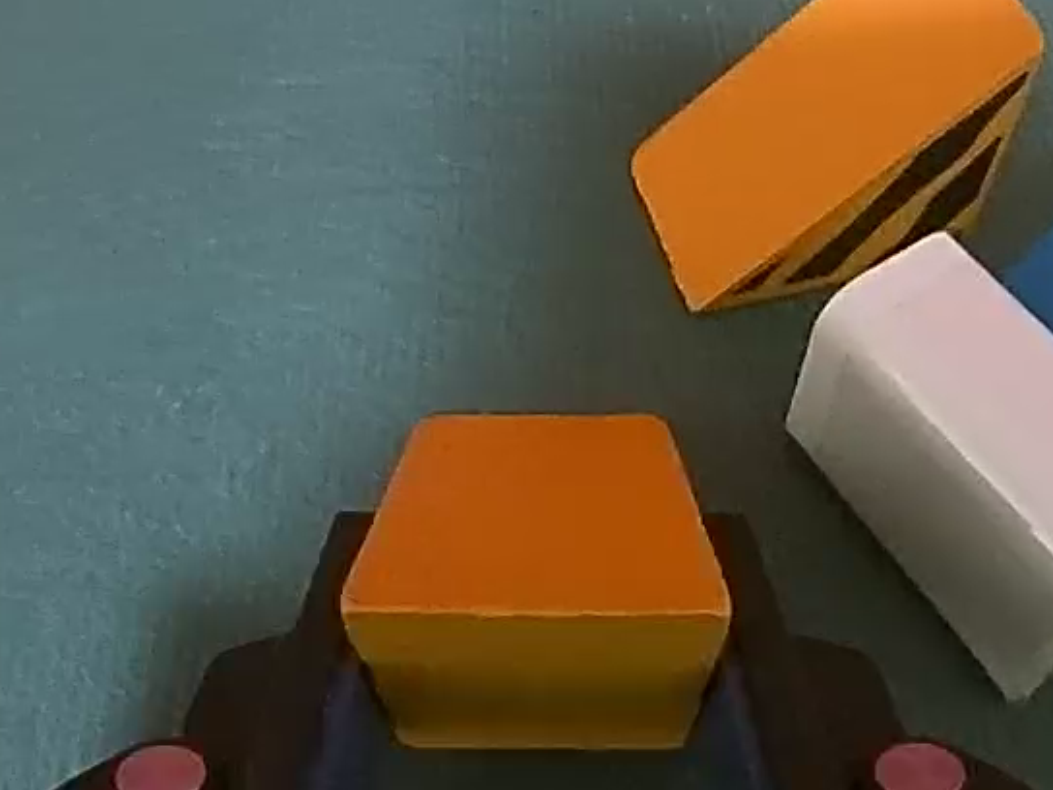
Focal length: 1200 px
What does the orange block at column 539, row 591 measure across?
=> 0.032 meters
